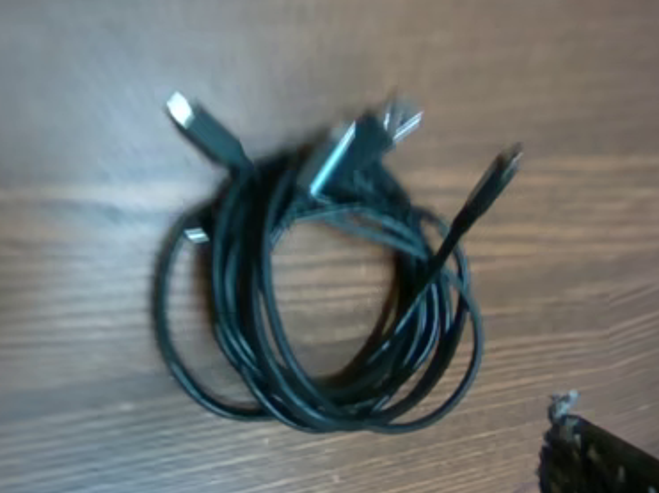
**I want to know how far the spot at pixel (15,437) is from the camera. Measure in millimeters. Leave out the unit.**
192

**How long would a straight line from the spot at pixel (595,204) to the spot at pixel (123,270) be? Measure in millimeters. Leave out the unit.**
246

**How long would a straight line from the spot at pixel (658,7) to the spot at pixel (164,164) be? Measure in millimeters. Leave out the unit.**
293

